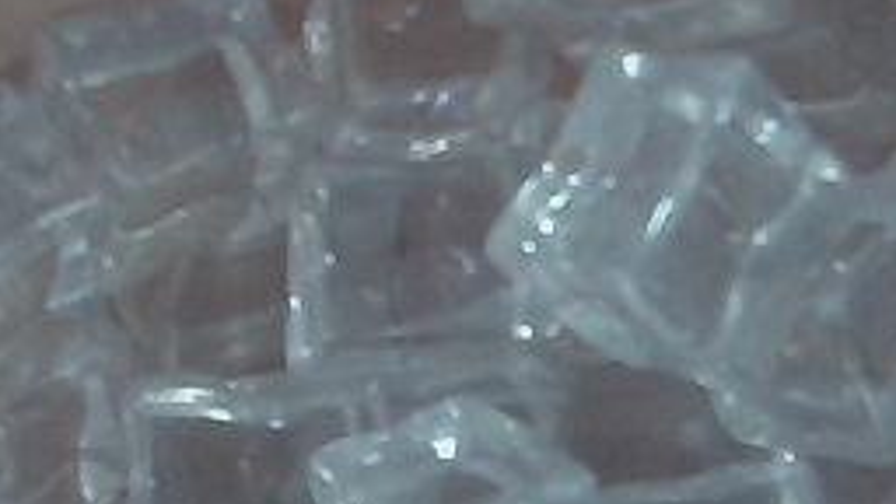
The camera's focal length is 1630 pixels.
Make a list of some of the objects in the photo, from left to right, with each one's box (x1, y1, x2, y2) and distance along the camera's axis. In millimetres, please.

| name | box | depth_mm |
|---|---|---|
| clear plastic ice cube | [287, 108, 553, 368] | 157 |
| clear plastic ice cube | [486, 49, 840, 378] | 147 |

